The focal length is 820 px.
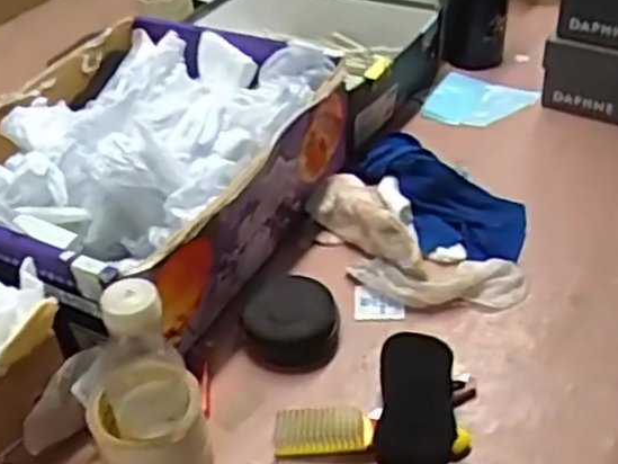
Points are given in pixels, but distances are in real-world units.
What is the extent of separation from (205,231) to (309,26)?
64.3 cm

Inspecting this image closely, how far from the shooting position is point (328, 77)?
917mm

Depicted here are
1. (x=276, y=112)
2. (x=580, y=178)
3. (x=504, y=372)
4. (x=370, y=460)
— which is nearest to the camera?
(x=370, y=460)

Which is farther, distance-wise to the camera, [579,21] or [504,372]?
[579,21]

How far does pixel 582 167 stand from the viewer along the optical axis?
0.97 meters

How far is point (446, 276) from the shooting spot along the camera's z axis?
82.6cm

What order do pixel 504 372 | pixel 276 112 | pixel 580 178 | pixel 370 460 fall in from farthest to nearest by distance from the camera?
pixel 580 178 → pixel 276 112 → pixel 504 372 → pixel 370 460

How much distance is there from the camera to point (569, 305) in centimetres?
79.6

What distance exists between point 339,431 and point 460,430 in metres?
0.10

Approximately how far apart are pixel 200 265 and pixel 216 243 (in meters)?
0.03

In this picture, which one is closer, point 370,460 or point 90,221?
point 370,460

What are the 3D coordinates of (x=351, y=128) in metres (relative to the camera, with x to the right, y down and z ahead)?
(0.052, -0.125, 1.004)

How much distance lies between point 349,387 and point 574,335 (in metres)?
0.22

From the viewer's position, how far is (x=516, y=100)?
3.649 ft

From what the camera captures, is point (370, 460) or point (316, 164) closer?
point (370, 460)

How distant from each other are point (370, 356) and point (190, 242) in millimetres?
201

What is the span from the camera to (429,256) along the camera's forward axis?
2.822 feet

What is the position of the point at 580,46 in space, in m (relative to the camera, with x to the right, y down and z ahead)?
(0.327, -0.224, 1.015)

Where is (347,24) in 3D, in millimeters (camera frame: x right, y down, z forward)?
(57, -314, 1247)

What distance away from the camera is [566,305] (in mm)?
796

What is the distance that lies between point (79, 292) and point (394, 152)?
0.42 metres

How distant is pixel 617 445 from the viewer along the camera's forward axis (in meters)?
0.67

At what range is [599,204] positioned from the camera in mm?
904
